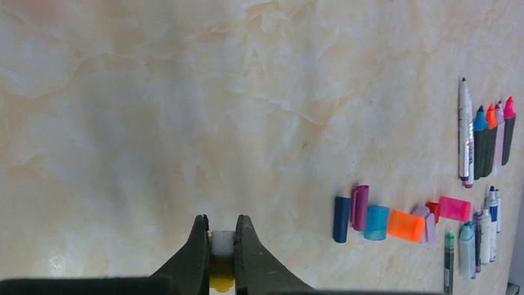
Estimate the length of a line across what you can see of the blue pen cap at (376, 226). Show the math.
Actual span ≈ 3.4 cm
Opposite edges: (374, 240), (379, 206)
Apparent span = √((379 − 374)² + (240 − 206)²) = 34 px
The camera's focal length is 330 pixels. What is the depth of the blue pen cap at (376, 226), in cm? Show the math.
Distance = focal length × actual span ÷ apparent span = 330 × 3.4 ÷ 34 = 33.0 cm
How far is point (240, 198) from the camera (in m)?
0.22
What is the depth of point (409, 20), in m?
0.29
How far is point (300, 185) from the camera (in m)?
0.25
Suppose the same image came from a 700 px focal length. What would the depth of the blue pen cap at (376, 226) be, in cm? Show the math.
Distance = focal length × actual span ÷ apparent span = 700 × 3.4 ÷ 34 = 70.0 cm
